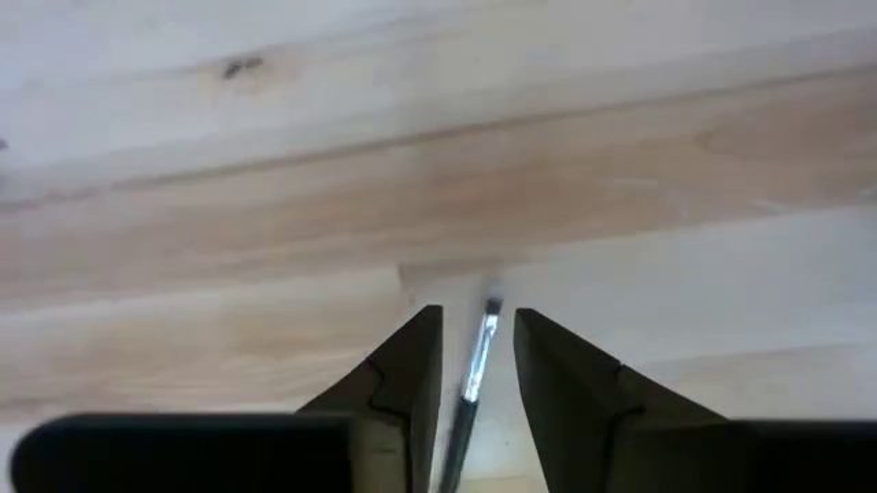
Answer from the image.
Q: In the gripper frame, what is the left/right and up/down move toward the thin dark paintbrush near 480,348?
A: Right: 2 millimeters / down: 23 millimeters.
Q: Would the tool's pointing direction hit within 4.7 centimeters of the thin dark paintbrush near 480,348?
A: Yes.
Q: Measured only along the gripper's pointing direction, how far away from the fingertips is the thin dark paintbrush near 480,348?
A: 25 millimeters.
